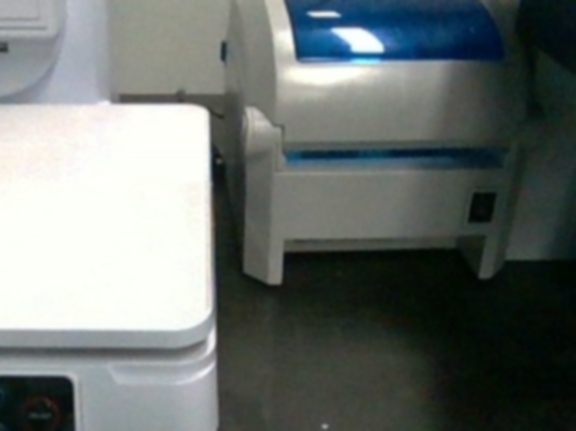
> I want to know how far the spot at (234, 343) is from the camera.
~48.5 centimetres
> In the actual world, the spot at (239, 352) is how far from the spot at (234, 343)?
~1.0 centimetres
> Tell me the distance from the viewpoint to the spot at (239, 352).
~47.7 centimetres
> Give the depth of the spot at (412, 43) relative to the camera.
~50.0 centimetres
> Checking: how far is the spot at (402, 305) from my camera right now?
~53.3 centimetres
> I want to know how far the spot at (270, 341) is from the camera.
~48.8 centimetres
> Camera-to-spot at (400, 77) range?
~49.5 centimetres
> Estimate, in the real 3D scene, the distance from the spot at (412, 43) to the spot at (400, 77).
~2.3 centimetres
